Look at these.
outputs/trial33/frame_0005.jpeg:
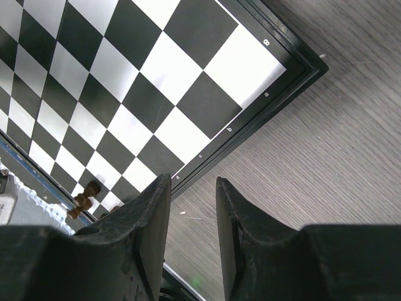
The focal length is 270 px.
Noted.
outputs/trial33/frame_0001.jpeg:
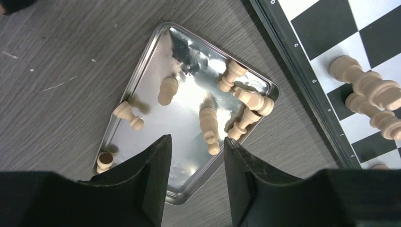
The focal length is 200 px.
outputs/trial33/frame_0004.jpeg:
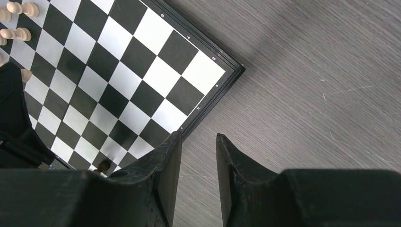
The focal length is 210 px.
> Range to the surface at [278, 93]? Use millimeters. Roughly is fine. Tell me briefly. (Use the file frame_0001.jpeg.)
Roughly 185 millimeters from the viewpoint.
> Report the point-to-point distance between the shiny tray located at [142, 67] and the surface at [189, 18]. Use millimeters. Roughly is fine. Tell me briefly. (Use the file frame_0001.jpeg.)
Straight line: 56 millimeters.
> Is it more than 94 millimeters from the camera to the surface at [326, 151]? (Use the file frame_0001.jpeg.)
Yes.
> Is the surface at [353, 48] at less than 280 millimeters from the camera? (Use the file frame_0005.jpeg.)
Yes.
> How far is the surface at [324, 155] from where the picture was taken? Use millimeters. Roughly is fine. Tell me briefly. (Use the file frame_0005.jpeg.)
Maybe 187 millimeters.
